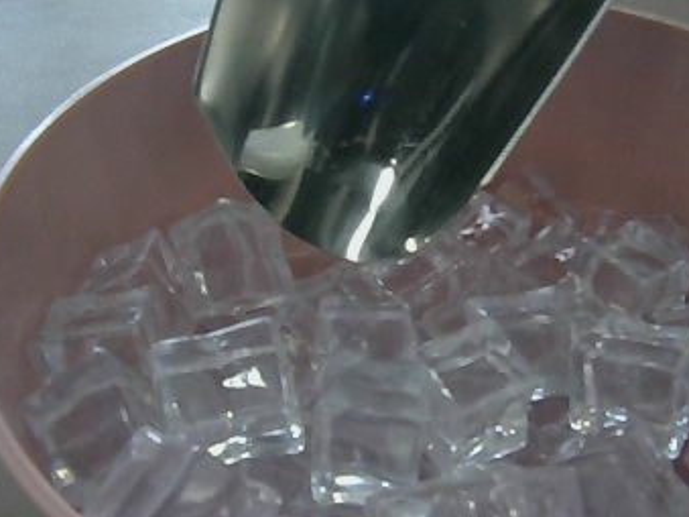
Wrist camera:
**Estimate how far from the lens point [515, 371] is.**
The depth is 20.7 centimeters.

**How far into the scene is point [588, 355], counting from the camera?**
21.1 centimeters, roughly.

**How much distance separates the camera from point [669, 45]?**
Estimated at 25.1 centimeters.

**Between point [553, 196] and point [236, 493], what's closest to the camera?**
It's point [236, 493].

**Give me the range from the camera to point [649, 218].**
Around 26.1 centimeters.

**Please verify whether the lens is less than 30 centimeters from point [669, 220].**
yes

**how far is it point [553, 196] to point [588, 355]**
~7.3 centimeters

